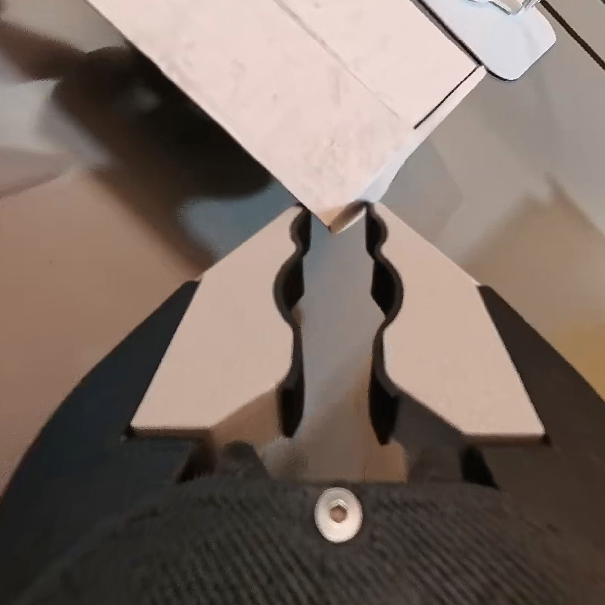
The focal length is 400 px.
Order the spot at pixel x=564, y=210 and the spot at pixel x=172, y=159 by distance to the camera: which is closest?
The spot at pixel x=172, y=159

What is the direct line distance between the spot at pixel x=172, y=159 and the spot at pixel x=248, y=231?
About 4.6cm

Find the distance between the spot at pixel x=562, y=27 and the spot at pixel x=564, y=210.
About 27.9cm

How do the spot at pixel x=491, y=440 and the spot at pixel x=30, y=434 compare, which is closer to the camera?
The spot at pixel x=491, y=440

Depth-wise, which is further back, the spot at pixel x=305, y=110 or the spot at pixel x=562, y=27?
The spot at pixel x=562, y=27

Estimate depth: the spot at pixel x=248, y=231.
About 17.8cm

